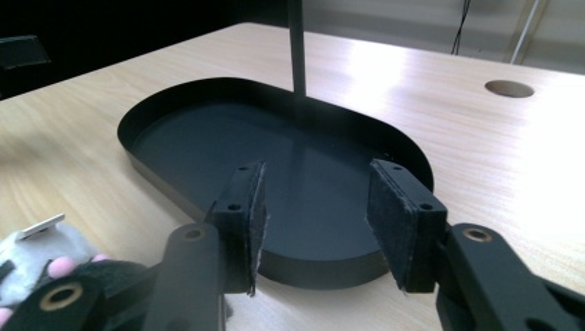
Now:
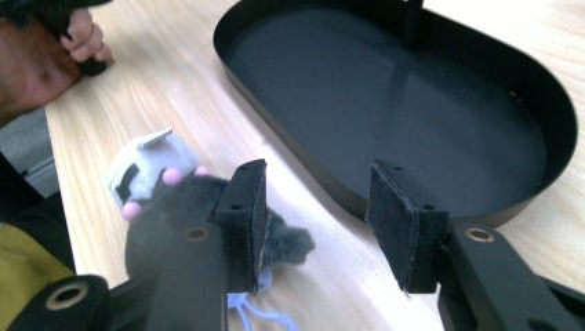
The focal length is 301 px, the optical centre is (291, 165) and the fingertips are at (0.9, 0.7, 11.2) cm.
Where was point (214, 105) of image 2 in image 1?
[118, 195]
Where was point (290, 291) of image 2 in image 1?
out of view
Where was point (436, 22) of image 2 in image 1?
[319, 106]
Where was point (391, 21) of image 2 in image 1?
[284, 109]
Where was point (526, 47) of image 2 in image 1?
[389, 123]
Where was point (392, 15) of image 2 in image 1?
[284, 104]
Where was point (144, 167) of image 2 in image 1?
[22, 262]
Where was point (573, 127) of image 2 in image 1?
[430, 173]
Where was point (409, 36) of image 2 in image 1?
[300, 119]
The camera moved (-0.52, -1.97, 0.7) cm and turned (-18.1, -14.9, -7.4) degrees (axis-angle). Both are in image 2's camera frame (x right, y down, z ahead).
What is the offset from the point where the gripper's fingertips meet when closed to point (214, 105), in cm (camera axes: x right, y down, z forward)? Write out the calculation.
Same point in image 1: (118, 195)
Lens distortion: small
Without the rotation = (118, 195) rotated by (18.1, 14.9, 7.4) degrees = (211, 84)
Parallax in y = 84 - 105 = -21 px
Pixels from centre = 84 - 165 = -81 px
Depth = (focal length * move down - pixels from centre * move ahead) / parallax = (301 * (-1.97) - (-81) * 0.7) / (-21) = (-592.97 - (-56.7)) / (-21) = -536.27 / (-21) = 25.5 cm
Right of the camera = (x - centre x) * depth / focal length = (214 - 291) * 25.5 / 301 = -6.5 cm
Down from the camera = (y - centre y) * depth / focal length = (105 - 165) * 25.5 / 301 = -5.1 cm
From the fingertips = (right, down, depth) - fingertips = (-6.5, -5.1, 25.5) - (0.9, 0.7, 11.2) = (-7.4, -5.8, 14.3) cm
Between the fingers? no
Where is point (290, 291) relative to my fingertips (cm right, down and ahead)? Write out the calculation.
Same point in image 1: out of view, so can't triangulate
Depth by eye ~ 16.8 cm
Right of the camera = (x - centre x) * depth / focal length = (290 - 291) * 16.8 / 301 = -0.1 cm
Down from the camera = (y - centre y) * depth / focal length = (291 - 165) * 16.8 / 301 = 7.0 cm
From the fingertips = (right, down, depth) - fingertips = (-0.1, 7.0, 16.8) - (0.9, 0.7, 11.2) = (-1.0, 6.3, 5.6) cm
Between the fingers? no
